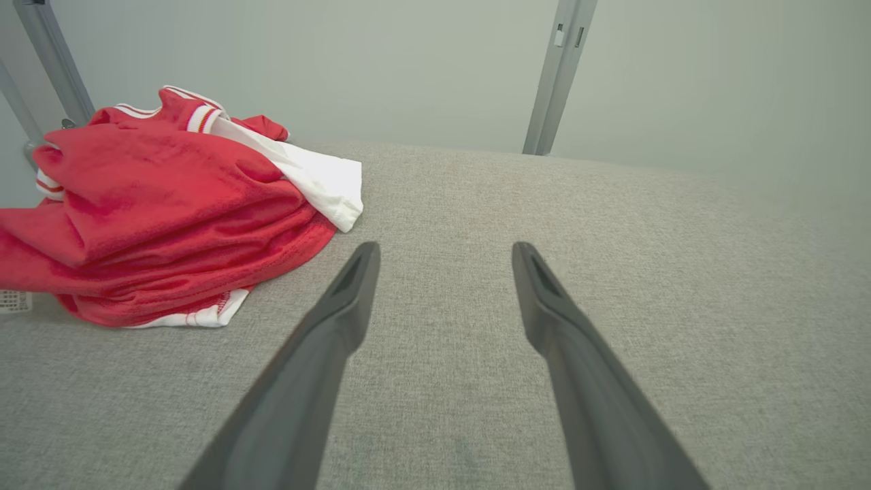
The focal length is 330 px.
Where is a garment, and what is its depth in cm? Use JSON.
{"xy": [157, 203], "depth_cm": 18.5}
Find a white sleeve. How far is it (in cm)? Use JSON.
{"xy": [320, 180], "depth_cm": 25.7}
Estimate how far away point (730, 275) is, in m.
0.27
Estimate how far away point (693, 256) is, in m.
0.28
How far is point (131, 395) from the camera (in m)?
0.17
